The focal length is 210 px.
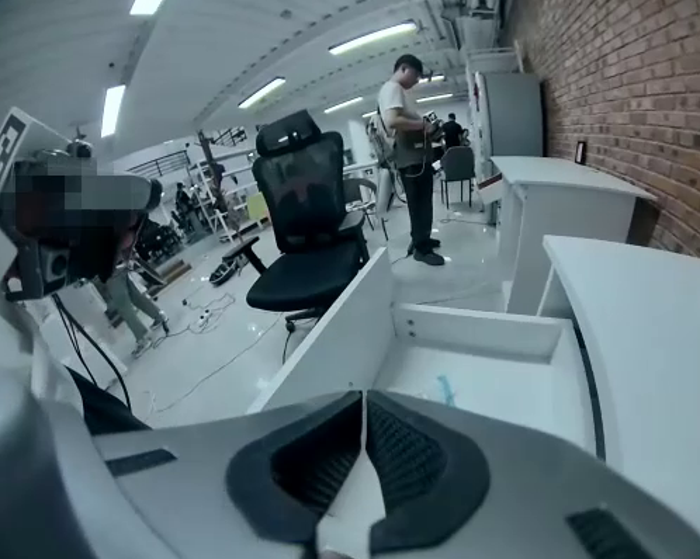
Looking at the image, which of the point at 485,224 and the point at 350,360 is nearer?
the point at 350,360

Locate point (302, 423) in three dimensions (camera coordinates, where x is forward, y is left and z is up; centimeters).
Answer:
(6.7, 1.7, -5.2)

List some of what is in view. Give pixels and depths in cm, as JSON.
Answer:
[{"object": "drawer", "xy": [474, 339], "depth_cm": 32.2}, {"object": "person", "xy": [406, 153], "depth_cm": 135.6}]

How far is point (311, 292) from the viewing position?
866mm

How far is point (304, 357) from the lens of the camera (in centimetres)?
19.4

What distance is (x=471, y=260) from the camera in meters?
1.55

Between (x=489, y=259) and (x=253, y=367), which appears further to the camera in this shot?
(x=489, y=259)

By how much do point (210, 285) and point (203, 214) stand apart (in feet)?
8.53

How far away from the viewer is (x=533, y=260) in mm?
694

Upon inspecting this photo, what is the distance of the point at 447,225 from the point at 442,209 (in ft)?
1.96

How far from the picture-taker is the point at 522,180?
1.907 ft

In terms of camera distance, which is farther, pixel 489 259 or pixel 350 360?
pixel 489 259

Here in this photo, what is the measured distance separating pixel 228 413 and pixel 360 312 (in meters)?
1.21

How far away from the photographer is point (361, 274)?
29.0 centimetres

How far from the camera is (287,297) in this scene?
88.1cm

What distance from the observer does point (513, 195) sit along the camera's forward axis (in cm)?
84.2

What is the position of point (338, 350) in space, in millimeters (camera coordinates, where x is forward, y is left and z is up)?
(241, 14, -83)

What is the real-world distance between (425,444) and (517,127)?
97.02 inches
